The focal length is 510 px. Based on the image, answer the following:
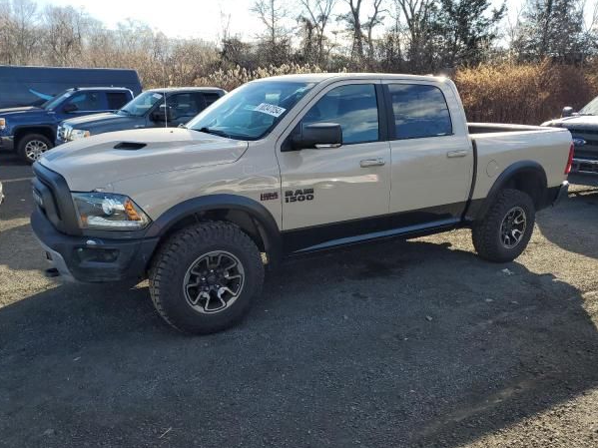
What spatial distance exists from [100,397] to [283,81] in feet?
9.68

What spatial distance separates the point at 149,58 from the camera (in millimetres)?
26541

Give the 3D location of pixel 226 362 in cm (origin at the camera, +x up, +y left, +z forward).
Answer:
(-94, 49, 342)

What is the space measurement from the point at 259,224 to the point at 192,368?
1185 millimetres

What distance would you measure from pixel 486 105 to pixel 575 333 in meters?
13.4

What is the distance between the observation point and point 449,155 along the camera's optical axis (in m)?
4.74

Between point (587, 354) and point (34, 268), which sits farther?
point (34, 268)

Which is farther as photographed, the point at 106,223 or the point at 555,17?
the point at 555,17

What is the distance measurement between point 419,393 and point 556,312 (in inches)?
73.5

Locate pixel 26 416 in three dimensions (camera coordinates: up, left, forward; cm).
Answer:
(-108, 153, 285)

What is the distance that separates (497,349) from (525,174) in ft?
8.43

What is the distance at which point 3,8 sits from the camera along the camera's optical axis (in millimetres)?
56170

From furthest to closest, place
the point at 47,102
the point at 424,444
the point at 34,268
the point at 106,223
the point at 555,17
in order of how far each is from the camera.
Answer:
the point at 555,17 → the point at 47,102 → the point at 34,268 → the point at 106,223 → the point at 424,444

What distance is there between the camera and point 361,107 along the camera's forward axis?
14.3 ft

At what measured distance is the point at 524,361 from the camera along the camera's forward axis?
137 inches

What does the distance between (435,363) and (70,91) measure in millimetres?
11747

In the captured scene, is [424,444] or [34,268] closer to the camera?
[424,444]

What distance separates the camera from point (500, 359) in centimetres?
350

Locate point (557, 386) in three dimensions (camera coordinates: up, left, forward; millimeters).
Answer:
(-1021, -1622, 3191)

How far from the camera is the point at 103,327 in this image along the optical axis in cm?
390

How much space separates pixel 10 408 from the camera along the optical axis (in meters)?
2.92

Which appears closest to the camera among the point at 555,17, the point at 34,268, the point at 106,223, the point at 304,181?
the point at 106,223

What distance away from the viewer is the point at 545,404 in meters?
3.00
